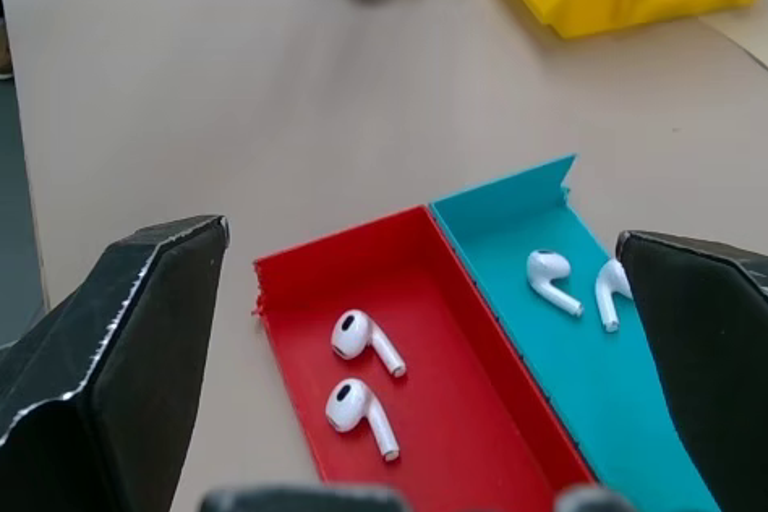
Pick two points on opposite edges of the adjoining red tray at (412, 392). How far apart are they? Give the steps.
Real span: about 7.9 cm
Opposite edges: (312, 455), (504, 336)
Span in the image = sqrt((504 - 312)^2 + (455 - 336)^2) = 226 px
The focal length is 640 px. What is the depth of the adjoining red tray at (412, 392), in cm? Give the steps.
Distance from the camera = focal length * real span / span in the image = 640 * 7.9 / 226 = 22.4 cm
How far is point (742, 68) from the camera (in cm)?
36.4
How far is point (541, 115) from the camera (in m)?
0.335
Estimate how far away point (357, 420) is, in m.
0.224
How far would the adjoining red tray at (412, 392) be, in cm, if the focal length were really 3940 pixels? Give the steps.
Distance from the camera = focal length * real span / span in the image = 3940 * 7.9 / 226 = 137.7 cm
